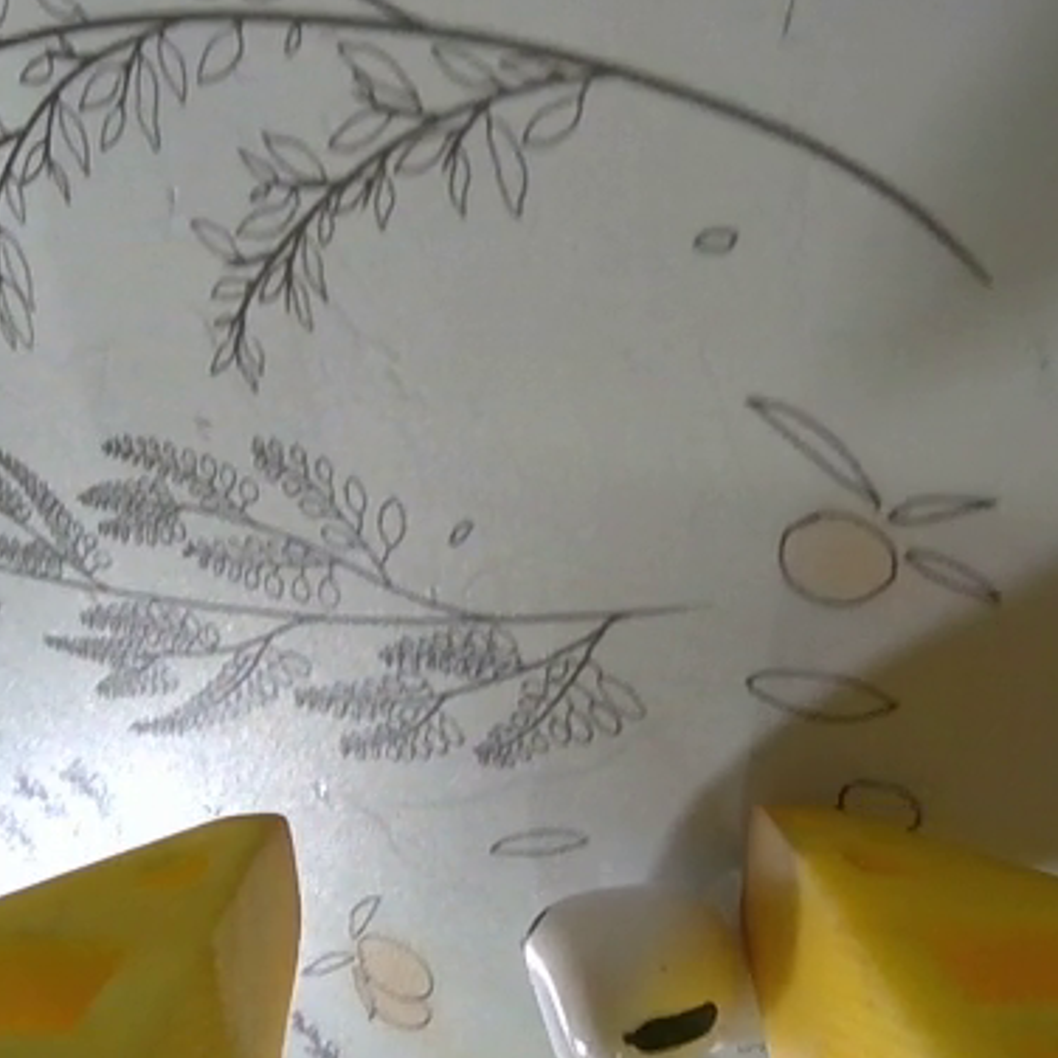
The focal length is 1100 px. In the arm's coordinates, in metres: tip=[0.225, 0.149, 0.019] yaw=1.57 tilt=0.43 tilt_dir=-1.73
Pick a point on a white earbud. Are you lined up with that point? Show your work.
White earbud: pixel (637, 994)
Going straight down, the gripper lands at: (566, 791)
Gap right in the image ≈ 0.011 m
Gap up in the image ≈ -0.009 m
Image right, in the arm's axes = (cos(yaw), sin(yaw)) = (cos(1.57), sin(1.57)) = (0.001, 1.000)
Image up, in the arm's axes = (-sin(yaw), cos(yaw)) = (-1.000, 0.001)
Move = gap right * image right + gap up * image up = 0.011 * (0.001, 1.000) + (-0.009) * (-1.000, 0.001) = (0.009, 0.011) m
New position = tip + move = (0.225, 0.149) + (0.009, 0.011) = (0.234, 0.160) m
Distance to move = sqrt(0.009^2 + 0.011^2) = 0.014 m
Lined up (within 0.02 m)? 0.014 < 0.02, so yes
